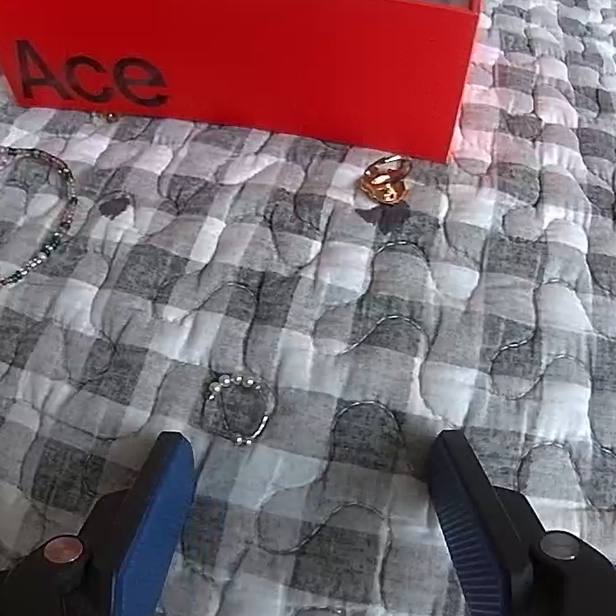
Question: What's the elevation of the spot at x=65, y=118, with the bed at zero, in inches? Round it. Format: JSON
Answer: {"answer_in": 0}

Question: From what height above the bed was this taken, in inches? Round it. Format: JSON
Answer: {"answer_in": 5}

